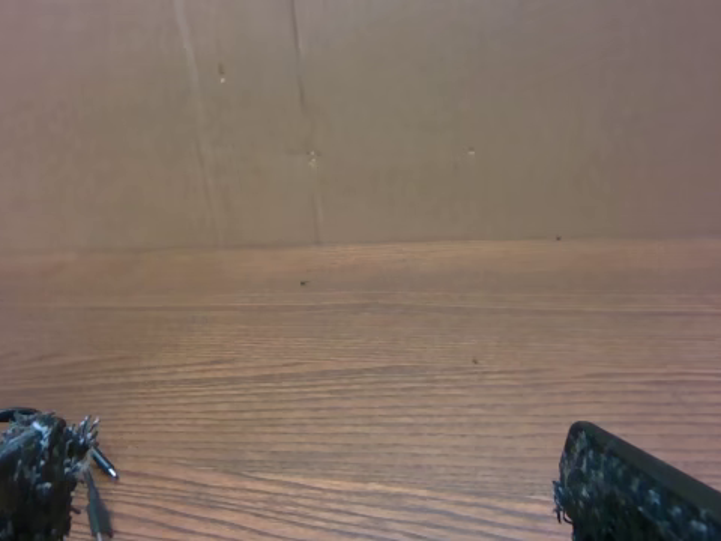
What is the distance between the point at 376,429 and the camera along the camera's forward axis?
13.62 inches

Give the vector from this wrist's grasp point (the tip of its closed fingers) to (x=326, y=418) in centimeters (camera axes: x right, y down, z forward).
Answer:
(-1.8, 7.4, 26.4)

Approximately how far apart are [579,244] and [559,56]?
207mm

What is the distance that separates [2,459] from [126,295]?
548mm

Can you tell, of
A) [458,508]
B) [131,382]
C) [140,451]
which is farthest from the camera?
[131,382]

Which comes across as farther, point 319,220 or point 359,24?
point 319,220

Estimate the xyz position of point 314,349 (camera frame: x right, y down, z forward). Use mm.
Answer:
(-42, 71, 438)

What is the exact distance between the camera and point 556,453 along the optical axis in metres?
0.32

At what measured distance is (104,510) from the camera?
300 millimetres

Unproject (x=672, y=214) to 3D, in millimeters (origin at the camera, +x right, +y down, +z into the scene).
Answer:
(350, -64, 571)

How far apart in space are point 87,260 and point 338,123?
1.359 feet

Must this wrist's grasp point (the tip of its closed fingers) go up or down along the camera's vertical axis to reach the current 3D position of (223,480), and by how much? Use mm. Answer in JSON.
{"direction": "down", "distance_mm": 103}

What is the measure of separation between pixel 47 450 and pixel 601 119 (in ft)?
1.94

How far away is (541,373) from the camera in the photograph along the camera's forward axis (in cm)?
38.6

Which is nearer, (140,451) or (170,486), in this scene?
(170,486)

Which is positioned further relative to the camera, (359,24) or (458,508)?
(359,24)

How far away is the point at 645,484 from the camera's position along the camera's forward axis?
0.244 ft

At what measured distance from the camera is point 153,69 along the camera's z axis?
58.9cm

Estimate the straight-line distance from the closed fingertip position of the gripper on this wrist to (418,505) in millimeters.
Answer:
224

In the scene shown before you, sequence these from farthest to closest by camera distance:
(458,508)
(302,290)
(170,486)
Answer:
(302,290) > (170,486) > (458,508)

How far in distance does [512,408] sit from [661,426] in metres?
0.09

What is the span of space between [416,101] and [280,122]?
166 mm

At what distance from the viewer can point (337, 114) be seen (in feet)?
1.90

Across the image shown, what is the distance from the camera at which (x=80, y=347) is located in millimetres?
470

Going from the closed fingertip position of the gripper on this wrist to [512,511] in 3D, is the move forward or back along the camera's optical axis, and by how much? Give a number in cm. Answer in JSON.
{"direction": "forward", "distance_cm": 18.7}

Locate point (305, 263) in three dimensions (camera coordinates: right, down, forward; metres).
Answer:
(-0.068, -0.008, 0.602)

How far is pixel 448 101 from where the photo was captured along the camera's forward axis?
557mm
